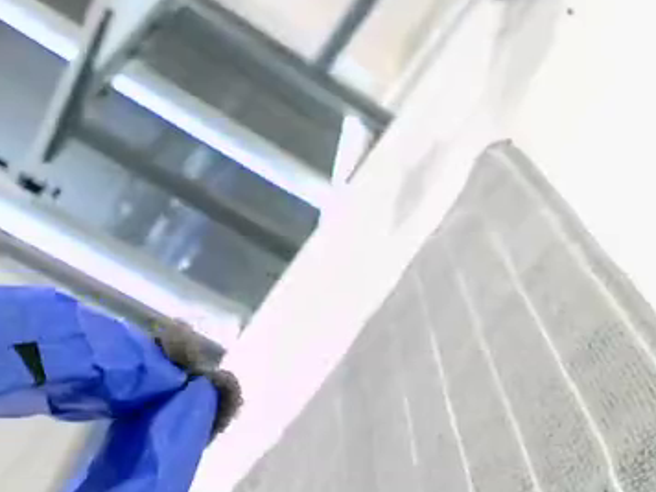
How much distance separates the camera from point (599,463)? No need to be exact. About 24 cm
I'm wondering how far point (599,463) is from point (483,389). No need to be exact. About 8 cm
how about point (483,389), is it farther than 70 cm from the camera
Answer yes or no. No
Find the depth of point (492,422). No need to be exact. About 30 cm
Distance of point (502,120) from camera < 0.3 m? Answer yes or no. No
